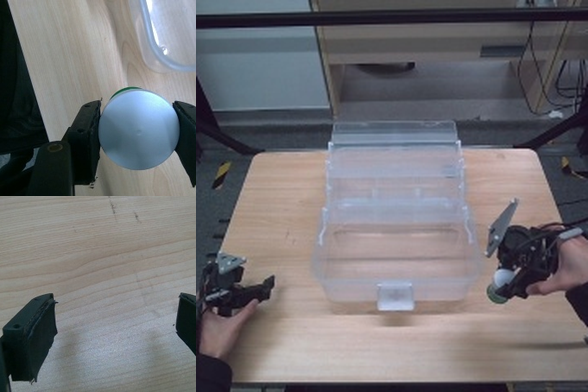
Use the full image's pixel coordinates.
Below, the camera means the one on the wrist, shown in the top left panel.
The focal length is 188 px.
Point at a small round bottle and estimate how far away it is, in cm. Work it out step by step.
Position in the image: (138, 133)
Edge pixels: (139, 89), (139, 169)
Size in the image = 169 - 89 = 80 px
True size: about 3.9 cm
Depth = focal length * true size / size in the image = 188 * 3.9 / 80 = 9.2 cm
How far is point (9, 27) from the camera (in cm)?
30.5
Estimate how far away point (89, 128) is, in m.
0.078
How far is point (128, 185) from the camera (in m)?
0.262
